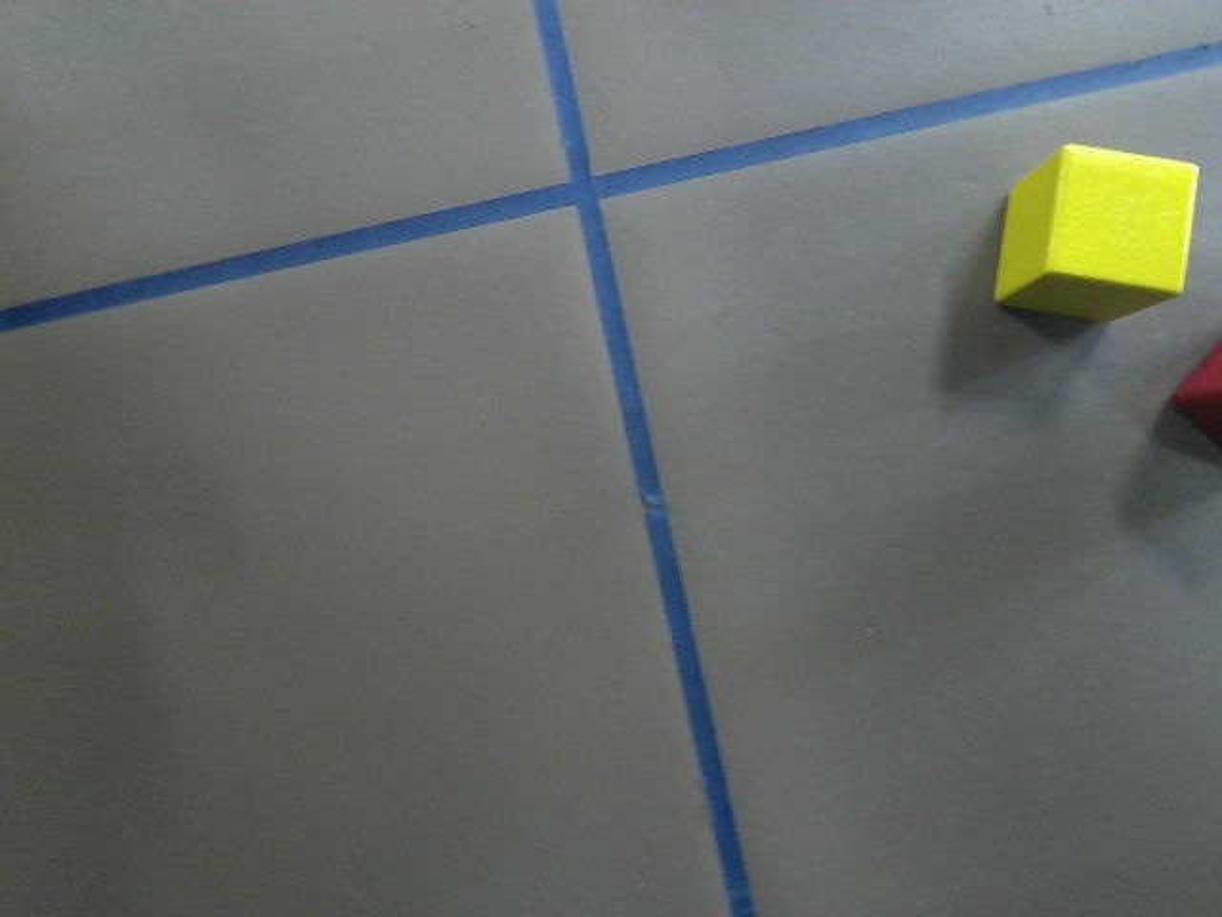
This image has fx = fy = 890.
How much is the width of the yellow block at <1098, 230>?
0.068m.

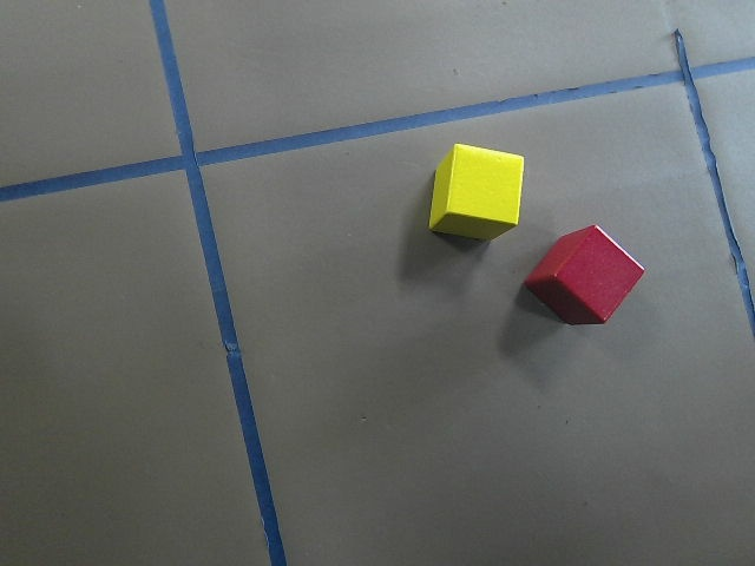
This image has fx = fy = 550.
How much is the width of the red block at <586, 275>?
0.066m.

